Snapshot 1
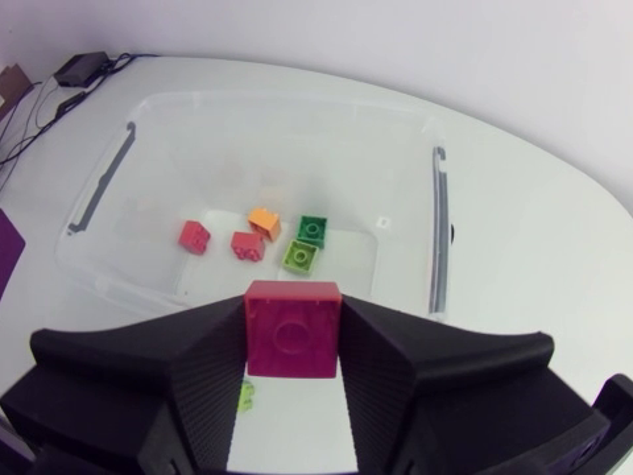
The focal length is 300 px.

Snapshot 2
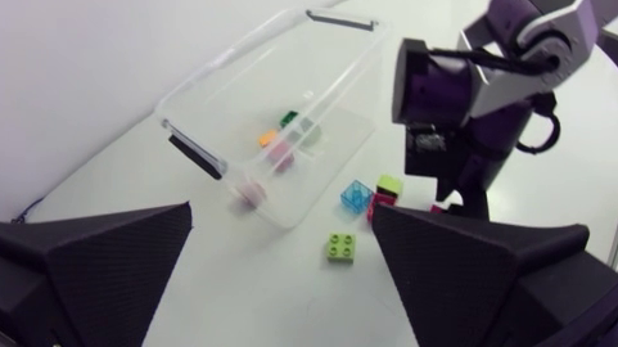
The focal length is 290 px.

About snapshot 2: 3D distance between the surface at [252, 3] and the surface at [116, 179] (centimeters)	52.9
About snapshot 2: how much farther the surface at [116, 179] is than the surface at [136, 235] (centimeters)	44.8
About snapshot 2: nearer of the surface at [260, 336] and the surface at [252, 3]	surface at [260, 336]
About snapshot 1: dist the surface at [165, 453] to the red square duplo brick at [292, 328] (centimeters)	6.2
